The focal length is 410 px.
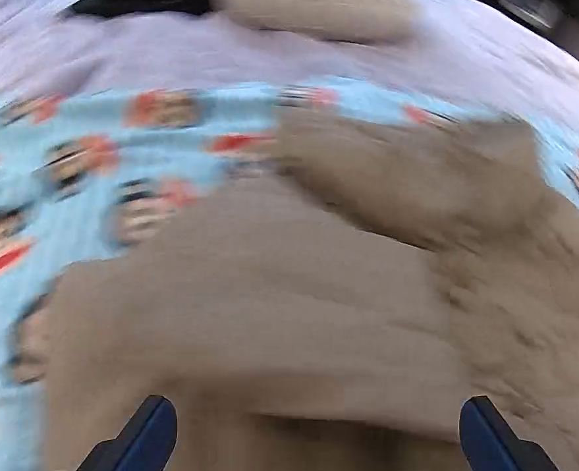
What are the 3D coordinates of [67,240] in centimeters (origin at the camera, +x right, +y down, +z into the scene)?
(-17.0, -0.1, 27.9)

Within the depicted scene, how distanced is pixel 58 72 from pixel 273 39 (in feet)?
1.017

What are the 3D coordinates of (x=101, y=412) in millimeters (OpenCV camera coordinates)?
(-94, 83, 171)

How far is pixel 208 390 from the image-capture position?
0.179m

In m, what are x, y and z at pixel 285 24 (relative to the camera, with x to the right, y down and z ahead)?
(-0.011, -0.332, 0.575)

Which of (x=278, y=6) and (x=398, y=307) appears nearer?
(x=398, y=307)

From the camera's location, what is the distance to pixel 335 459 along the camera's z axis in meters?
0.171

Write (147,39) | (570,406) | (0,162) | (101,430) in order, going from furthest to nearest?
(147,39), (0,162), (570,406), (101,430)

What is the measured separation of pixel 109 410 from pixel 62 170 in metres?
0.231

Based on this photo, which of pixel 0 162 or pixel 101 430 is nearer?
pixel 101 430

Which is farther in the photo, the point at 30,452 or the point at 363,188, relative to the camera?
the point at 363,188

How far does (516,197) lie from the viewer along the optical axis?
30.2 cm

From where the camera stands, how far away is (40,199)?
0.297 metres

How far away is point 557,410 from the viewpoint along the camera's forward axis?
21.0 centimetres

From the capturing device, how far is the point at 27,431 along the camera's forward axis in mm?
180

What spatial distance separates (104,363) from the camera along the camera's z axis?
187 millimetres

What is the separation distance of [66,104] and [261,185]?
0.245 metres

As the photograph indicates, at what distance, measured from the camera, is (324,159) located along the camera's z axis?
11.29 inches

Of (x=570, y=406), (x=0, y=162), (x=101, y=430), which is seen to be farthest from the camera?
(x=0, y=162)

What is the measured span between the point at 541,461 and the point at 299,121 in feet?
0.940

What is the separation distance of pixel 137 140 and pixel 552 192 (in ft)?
1.308

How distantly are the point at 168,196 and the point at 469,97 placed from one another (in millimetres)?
449

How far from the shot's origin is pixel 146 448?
0.087 meters
